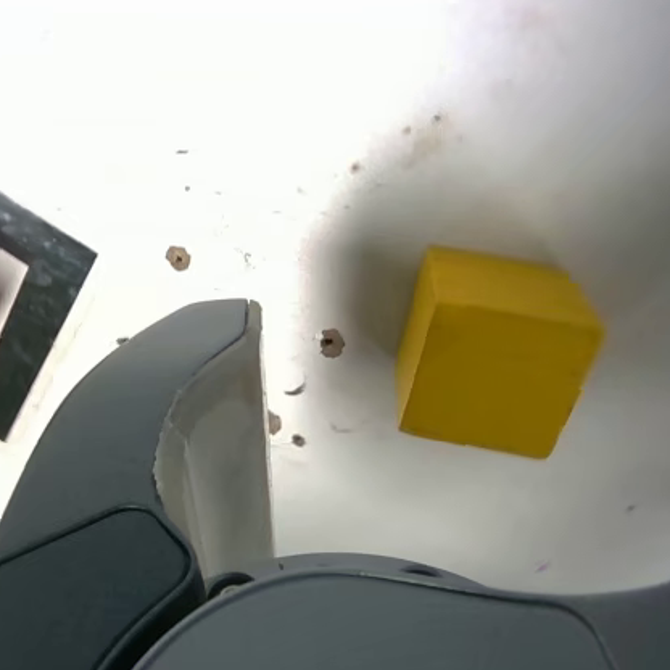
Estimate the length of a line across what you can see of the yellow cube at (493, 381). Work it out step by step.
True size ≈ 5.3 cm
Edge pixels: (481, 447), (516, 260)
Size in pixels = √((516 - 481)² + (447 - 260)²) = 190 px
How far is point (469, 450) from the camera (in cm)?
21.4
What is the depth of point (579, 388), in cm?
15.1
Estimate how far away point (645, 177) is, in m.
0.162
